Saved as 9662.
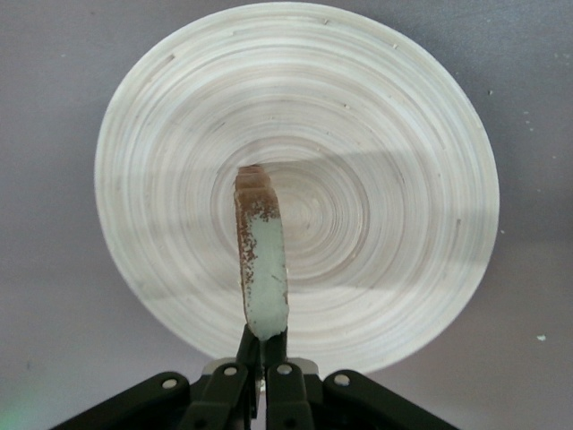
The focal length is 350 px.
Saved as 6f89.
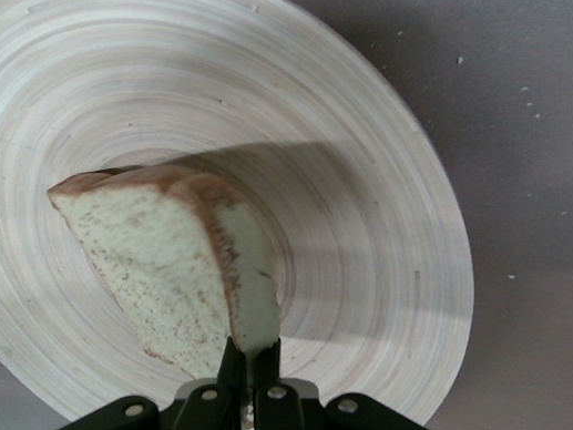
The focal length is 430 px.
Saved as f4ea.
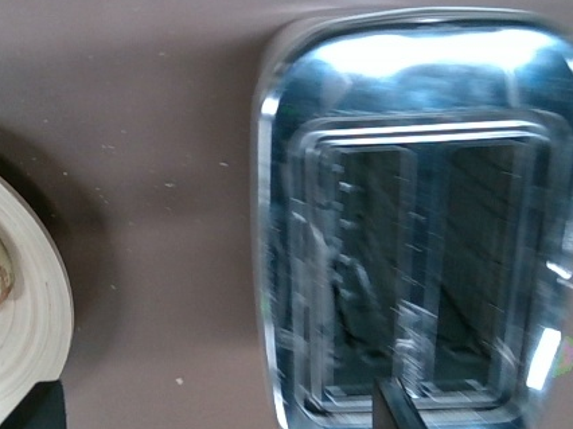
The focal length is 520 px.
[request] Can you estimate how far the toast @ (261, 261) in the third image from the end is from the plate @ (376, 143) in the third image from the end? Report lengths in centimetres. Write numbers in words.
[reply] Fourteen centimetres.
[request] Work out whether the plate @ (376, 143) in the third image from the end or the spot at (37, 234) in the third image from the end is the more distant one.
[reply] The spot at (37, 234) in the third image from the end.
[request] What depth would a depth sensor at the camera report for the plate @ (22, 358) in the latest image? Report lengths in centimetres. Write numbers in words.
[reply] Forty-five centimetres.
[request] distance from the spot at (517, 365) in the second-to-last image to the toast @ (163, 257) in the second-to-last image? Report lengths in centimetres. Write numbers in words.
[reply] Twenty centimetres.
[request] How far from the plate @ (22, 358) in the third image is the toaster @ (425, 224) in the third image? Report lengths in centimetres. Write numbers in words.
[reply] Thirty-eight centimetres.
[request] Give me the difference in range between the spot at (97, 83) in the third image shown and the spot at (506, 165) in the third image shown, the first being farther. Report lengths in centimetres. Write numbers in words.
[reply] Fourteen centimetres.
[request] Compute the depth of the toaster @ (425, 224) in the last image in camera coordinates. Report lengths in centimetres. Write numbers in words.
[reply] Twenty-five centimetres.
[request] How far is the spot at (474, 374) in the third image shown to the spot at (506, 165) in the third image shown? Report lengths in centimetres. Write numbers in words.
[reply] Twelve centimetres.
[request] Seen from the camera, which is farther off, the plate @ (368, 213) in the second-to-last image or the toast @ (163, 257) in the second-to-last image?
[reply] The plate.
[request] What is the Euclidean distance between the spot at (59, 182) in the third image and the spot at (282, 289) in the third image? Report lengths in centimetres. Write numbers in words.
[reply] Twenty-six centimetres.
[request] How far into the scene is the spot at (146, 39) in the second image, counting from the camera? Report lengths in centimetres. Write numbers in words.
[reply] Seventeen centimetres.
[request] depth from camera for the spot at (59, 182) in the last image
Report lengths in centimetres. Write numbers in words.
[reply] Forty-two centimetres.
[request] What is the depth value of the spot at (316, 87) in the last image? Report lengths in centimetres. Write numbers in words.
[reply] Twenty-two centimetres.
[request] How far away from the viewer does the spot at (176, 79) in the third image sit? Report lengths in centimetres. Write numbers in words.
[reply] Forty centimetres.
